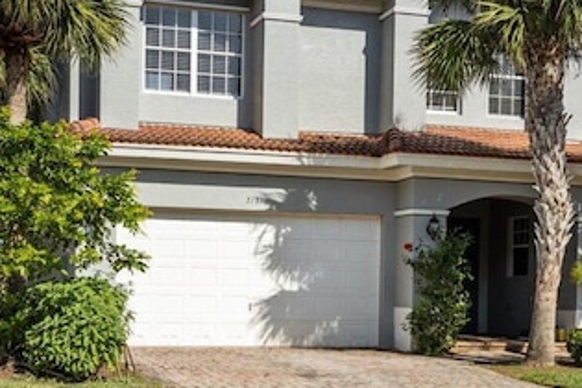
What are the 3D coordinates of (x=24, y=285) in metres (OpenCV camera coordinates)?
(-3.73, 1.29, 15.27)

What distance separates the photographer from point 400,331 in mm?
19471

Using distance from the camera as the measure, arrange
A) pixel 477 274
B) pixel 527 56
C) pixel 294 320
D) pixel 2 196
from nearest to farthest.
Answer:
pixel 2 196 → pixel 527 56 → pixel 294 320 → pixel 477 274

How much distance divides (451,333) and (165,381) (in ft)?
20.5

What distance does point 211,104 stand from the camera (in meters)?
20.6

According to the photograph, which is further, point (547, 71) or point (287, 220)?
point (287, 220)

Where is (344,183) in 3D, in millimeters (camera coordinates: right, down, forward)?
(990, -184, 19972)

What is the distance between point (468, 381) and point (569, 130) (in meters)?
8.63

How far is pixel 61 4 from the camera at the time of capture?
15888 millimetres

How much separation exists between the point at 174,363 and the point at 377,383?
353cm

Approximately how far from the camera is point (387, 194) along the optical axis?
66.1 feet

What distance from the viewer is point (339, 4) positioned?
2109cm

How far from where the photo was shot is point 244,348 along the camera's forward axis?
1940cm

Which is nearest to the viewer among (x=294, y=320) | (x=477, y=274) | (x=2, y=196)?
(x=2, y=196)

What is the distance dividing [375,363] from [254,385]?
3443mm

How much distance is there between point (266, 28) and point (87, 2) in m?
4.73

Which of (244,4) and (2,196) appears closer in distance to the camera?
(2,196)

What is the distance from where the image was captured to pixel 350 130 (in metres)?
21.1

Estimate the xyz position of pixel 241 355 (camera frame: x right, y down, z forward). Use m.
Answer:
(-0.84, 2.74, 18.23)

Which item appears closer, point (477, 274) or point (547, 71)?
point (547, 71)

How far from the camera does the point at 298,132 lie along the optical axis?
20478 millimetres

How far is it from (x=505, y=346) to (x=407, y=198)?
3.45 meters

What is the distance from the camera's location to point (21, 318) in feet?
46.4
